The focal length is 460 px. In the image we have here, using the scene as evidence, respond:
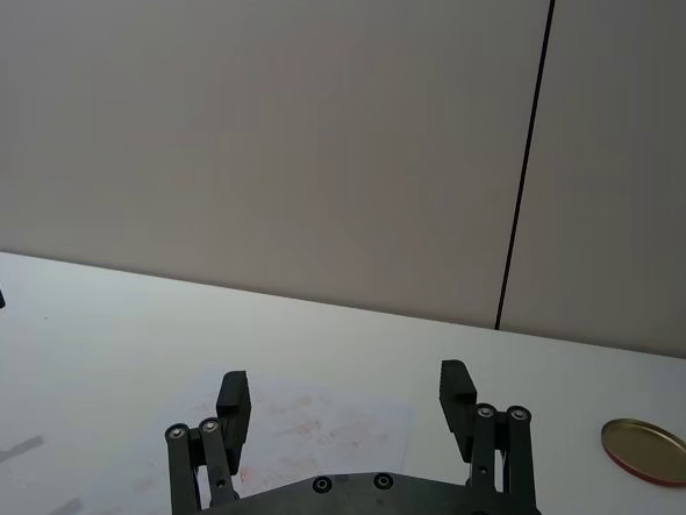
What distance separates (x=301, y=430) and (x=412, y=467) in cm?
9.1

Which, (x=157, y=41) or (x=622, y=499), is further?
(x=157, y=41)

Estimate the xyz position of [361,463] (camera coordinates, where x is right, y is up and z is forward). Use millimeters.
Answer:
(13, -154, 340)

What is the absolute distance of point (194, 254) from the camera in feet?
1.93

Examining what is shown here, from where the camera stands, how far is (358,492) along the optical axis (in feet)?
0.34

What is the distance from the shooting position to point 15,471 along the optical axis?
0.32 metres

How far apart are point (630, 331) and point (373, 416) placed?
0.30 metres

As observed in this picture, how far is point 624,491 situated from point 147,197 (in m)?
0.57

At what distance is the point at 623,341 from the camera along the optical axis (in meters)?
0.48

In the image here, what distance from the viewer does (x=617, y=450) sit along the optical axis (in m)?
0.35

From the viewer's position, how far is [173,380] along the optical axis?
1.374ft

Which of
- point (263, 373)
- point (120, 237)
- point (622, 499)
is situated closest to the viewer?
point (622, 499)

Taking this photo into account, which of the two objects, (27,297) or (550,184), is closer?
(550,184)

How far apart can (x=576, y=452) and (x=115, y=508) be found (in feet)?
1.10

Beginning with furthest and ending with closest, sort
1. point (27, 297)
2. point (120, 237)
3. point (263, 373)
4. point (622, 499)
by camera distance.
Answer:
point (120, 237)
point (27, 297)
point (263, 373)
point (622, 499)

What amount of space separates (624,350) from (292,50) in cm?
46.3

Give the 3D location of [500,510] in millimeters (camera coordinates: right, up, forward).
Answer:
(33, -54, 97)

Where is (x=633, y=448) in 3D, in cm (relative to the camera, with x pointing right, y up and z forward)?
(22.2, -14.6, 35.1)

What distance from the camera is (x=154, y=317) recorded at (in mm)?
517

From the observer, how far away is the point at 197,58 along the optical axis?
1.635 feet

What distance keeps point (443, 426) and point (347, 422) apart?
7.9cm

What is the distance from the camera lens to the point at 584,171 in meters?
0.44
